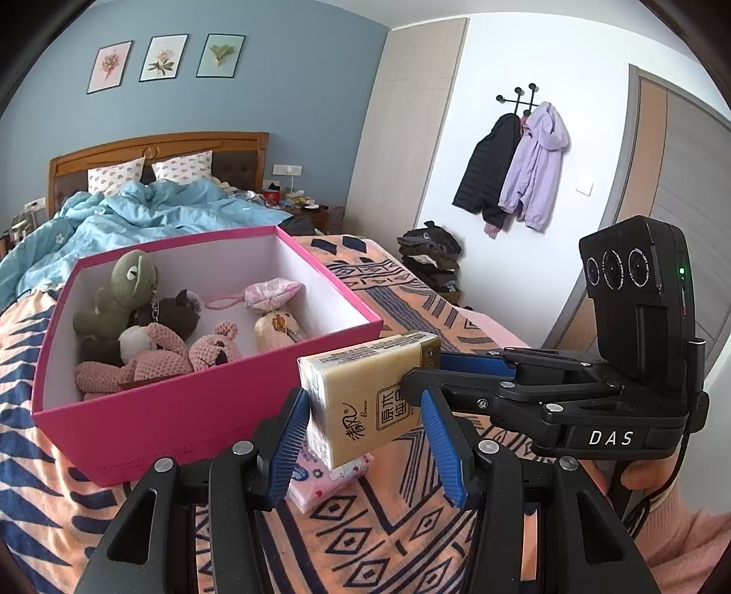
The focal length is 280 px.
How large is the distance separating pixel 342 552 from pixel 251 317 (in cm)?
30.1

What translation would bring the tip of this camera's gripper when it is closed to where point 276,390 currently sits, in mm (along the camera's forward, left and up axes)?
(71, 69, -16)

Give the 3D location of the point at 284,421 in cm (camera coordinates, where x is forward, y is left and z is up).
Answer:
(9.2, 2.9, -3.5)

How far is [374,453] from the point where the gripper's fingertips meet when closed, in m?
0.15

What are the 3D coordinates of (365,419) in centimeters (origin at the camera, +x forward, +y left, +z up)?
(12.2, 0.1, -4.3)

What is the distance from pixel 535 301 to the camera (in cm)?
134.9

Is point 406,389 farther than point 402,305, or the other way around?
point 402,305

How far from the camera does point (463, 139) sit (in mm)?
1444

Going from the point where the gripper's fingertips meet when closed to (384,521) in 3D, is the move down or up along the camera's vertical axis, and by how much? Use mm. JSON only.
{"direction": "down", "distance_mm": 130}

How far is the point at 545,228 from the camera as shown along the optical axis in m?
1.21

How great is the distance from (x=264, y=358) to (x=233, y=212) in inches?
47.73

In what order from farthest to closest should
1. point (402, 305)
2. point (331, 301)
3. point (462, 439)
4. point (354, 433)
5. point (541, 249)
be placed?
1. point (541, 249)
2. point (402, 305)
3. point (331, 301)
4. point (354, 433)
5. point (462, 439)

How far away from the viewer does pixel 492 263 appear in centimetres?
152.4

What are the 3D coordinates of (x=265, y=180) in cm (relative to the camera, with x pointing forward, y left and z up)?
(192.9, 81.2, 113.5)

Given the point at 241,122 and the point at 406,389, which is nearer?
the point at 406,389

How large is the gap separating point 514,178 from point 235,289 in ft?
4.56

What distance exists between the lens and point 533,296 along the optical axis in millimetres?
1352

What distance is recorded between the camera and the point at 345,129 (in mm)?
2011

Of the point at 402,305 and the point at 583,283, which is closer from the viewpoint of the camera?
the point at 402,305

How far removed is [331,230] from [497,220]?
1.54m

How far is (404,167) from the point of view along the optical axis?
1858 millimetres

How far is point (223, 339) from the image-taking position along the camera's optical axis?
0.23 m

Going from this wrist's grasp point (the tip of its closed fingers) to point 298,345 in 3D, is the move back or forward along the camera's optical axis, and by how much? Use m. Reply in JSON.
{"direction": "forward", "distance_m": 0.059}

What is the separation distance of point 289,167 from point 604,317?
7.757 feet

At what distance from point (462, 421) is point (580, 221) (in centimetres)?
149.7

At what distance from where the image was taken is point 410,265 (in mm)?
1685

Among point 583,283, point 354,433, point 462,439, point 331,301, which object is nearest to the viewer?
point 462,439
